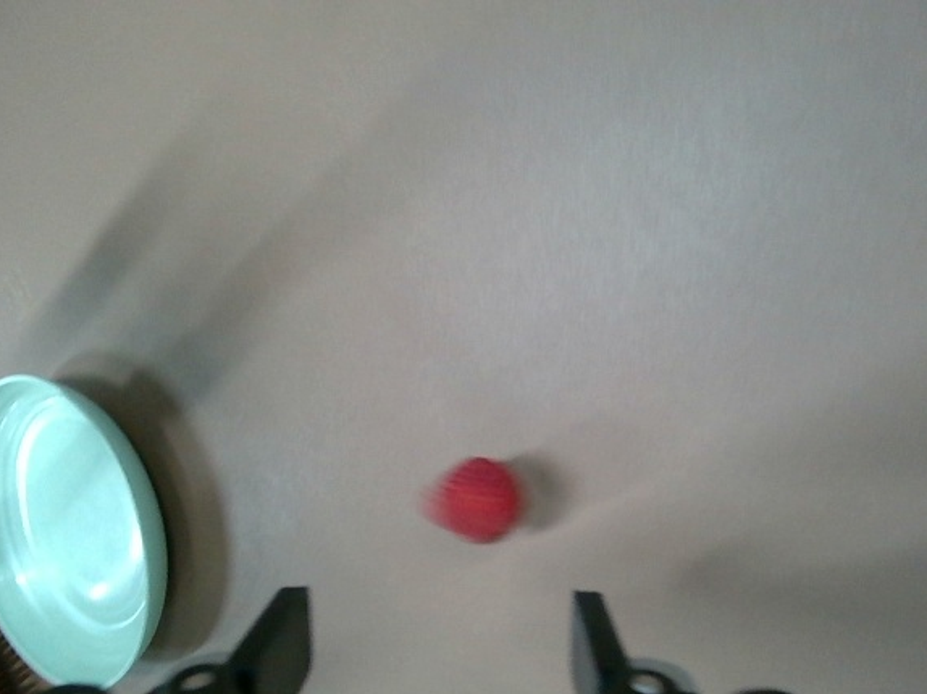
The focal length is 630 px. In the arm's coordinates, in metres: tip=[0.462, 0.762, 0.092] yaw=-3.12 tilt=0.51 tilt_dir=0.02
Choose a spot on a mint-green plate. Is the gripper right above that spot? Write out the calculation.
Mint-green plate: at (63, 520)
Going straight down, the gripper lands at: (572, 516)
Gap right in the image ≈ -0.334 m
Gap up in the image ≈ -0.047 m
Image right, in the arm's axes = (cos(yaw), sin(yaw)) = (cos(-3.12), sin(-3.12)) = (-1.000, -0.022)
Image up, in the arm's axes = (-sin(yaw), cos(yaw)) = (0.022, -1.000)
Move = gap right * image right + gap up * image up = -0.334 * (-1.000, -0.022) + (-0.047) * (0.022, -1.000) = (0.333, 0.054) m
Target = tip + move = (0.462, 0.762) + (0.333, 0.054) = (0.795, 0.816) m
Distance to move = sqrt(0.333^2 + 0.054^2) = 0.337 m
Lined up (within 0.02 m)? 0.337 >= 0.02, so no
